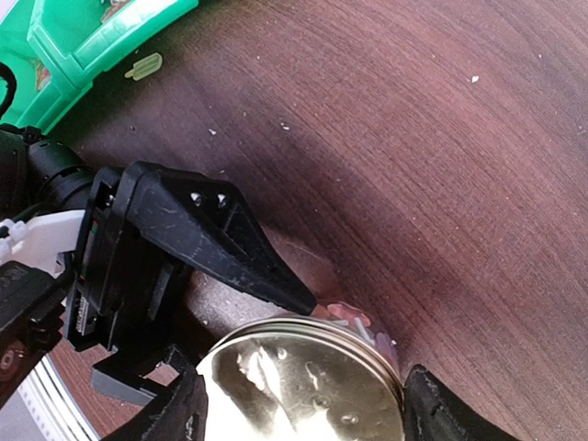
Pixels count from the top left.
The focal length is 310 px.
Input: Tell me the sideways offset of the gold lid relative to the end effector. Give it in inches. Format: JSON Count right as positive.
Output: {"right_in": -0.2}
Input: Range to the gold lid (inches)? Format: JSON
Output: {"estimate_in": 3.7}
